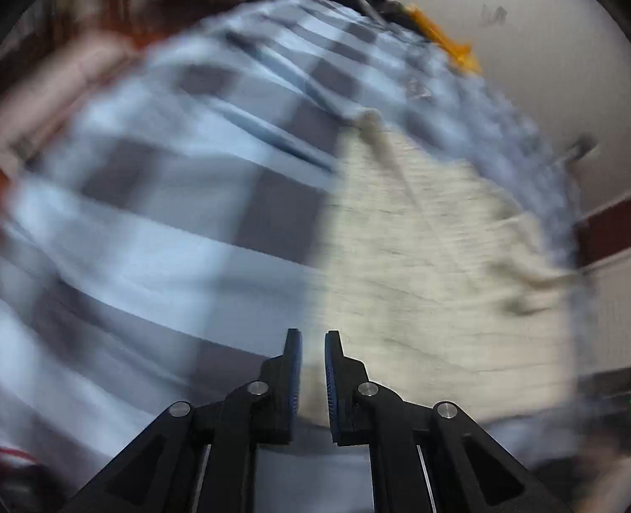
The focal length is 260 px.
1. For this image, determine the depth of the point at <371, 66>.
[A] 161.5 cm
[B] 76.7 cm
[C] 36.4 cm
C
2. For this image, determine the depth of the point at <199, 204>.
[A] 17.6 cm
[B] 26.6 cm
A
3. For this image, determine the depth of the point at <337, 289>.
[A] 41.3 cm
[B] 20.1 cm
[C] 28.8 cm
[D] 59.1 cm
B
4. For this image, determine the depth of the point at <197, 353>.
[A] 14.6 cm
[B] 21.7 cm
A
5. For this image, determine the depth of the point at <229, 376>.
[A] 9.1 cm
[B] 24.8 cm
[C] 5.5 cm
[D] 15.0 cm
D
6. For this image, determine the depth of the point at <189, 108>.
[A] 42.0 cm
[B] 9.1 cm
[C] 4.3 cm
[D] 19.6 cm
D
